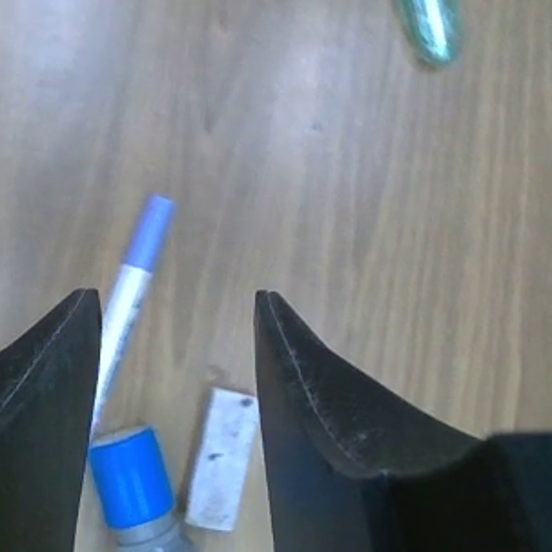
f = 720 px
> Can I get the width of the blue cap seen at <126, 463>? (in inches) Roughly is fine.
1 inch
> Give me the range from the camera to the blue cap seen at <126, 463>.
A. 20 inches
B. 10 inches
B.
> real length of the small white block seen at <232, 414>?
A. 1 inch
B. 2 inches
B.
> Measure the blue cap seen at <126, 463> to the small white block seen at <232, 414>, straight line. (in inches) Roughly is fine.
2 inches
